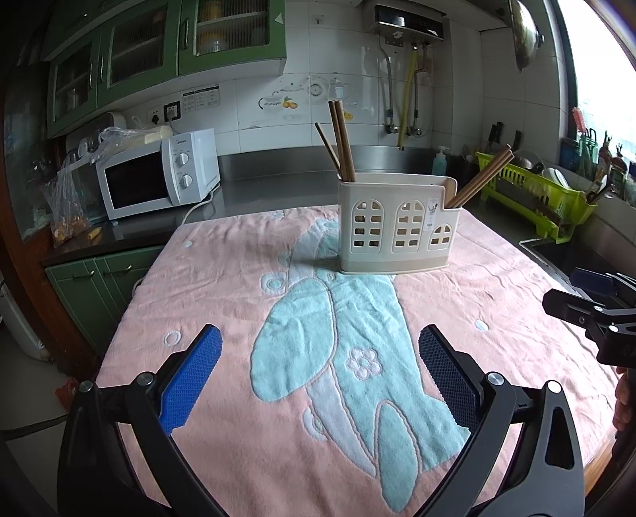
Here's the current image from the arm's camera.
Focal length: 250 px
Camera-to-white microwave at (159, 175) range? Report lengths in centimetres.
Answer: 65.5 cm
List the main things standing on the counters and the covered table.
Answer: Microwave, plastic bag, utensil holder with chopsticks, green dish rack
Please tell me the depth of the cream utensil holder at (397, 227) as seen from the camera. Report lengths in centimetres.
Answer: 33.5 cm
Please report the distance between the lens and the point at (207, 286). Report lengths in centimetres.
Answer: 35.3 cm
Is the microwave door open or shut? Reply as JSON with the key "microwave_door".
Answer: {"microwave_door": "shut"}
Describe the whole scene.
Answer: This is a kitchen with green cabinets, white wall tiles and a dark countertop along the back. In the middle is a surface covered by a pink cloth with a large light blue design, and a cream holder with wooden sticks in it stands on top. Dark gripper jaws reach in from the bottom of the view, and part of a person's hand shows at the right edge.
